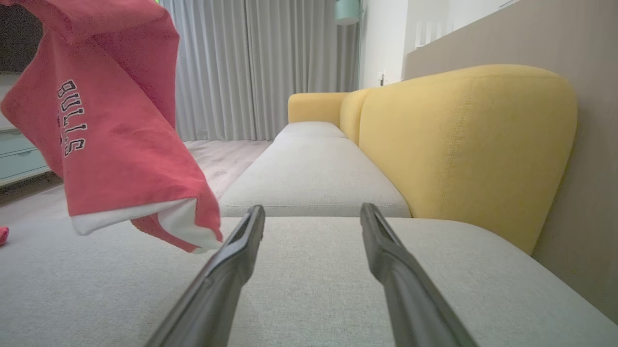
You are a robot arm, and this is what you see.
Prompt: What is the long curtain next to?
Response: The curtain hangs next to a white wall, at the far end of the room.

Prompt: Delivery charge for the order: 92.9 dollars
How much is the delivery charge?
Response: The delivery charge is 92.9 dollars.

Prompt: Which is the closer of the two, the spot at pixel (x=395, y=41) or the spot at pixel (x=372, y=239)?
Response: The spot at pixel (x=372, y=239).

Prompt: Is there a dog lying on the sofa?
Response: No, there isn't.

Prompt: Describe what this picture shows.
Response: A gripper's two dark fingers reach over a light grey sofa seat with yellow backrests, while a red and white piece of clothing hangs at the left and grey curtains cover the far end of the room.

